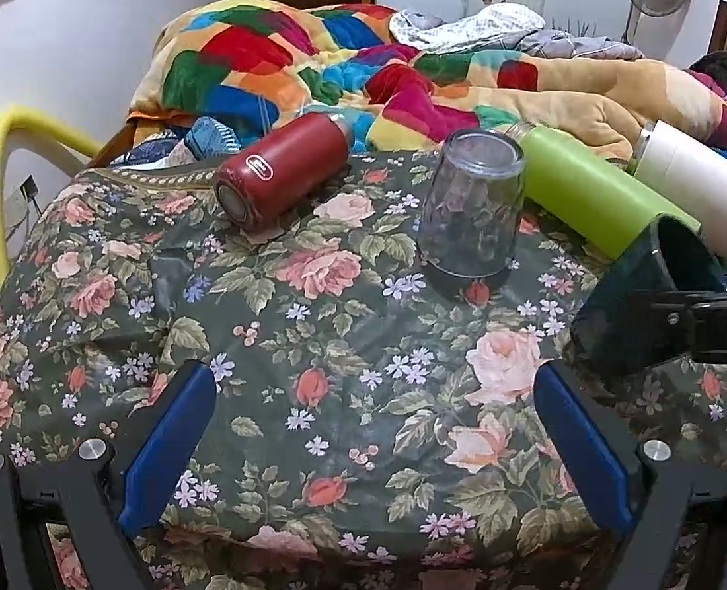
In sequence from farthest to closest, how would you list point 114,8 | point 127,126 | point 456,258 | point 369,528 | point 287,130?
point 114,8, point 127,126, point 287,130, point 456,258, point 369,528

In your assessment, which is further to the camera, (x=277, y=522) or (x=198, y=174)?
(x=198, y=174)

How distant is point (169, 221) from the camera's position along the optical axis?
1.338ft

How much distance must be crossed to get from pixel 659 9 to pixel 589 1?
1.726ft

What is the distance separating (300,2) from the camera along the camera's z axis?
217.3cm

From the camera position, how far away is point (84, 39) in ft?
3.334

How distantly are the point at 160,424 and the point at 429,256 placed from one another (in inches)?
9.03

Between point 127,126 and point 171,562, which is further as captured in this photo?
point 127,126

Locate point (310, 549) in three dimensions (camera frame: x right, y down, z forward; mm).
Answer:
(-27, 131, 177)

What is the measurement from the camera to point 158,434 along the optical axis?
0.259 feet

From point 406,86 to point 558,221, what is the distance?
40.6cm

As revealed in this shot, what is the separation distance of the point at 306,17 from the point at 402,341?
2.947ft

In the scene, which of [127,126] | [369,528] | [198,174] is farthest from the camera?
[127,126]

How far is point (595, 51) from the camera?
2.085 ft

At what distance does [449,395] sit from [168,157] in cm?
60.7

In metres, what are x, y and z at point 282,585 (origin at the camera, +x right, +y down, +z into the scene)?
(-0.055, 0.198, 0.219)

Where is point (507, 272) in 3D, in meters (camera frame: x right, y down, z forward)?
(0.103, -0.015, 0.279)

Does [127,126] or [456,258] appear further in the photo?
[127,126]

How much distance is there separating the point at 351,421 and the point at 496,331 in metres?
0.106

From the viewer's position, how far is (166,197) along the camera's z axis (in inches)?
20.89

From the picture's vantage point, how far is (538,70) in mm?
663

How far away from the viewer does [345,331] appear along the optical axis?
0.254 metres

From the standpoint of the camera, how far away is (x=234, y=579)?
0.679 feet
